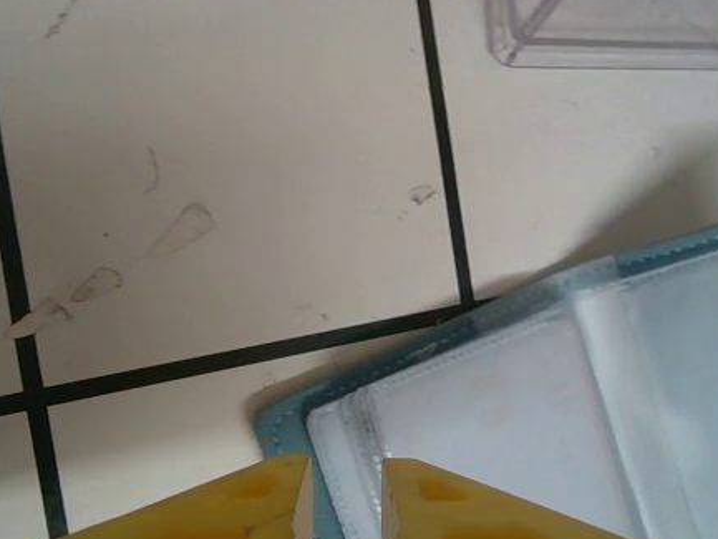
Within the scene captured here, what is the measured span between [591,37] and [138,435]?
14.9 cm

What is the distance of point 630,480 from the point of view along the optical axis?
0.166 m

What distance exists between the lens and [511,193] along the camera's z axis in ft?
0.550

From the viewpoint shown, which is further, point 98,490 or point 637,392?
point 637,392

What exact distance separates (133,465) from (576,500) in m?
0.104

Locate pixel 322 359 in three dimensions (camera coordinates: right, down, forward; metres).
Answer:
(-0.008, 0.021, 0.152)

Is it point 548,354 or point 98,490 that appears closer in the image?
point 98,490

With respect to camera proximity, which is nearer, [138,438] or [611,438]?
[138,438]

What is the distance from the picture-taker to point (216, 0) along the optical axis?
0.142 meters

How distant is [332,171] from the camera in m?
0.152

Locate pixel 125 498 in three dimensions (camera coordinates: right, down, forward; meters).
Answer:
(-0.049, 0.048, 0.138)

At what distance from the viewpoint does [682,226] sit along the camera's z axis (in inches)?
7.31

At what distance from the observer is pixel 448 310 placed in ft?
0.533

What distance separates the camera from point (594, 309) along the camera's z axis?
16.5 cm

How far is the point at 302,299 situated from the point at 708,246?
99 millimetres

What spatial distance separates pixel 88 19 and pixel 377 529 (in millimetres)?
127

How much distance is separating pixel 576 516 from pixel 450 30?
4.84 inches

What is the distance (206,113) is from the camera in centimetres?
14.2

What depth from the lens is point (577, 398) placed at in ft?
0.528

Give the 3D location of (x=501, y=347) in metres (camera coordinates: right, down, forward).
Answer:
(0.033, 0.018, 0.154)

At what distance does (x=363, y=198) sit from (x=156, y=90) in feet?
0.171
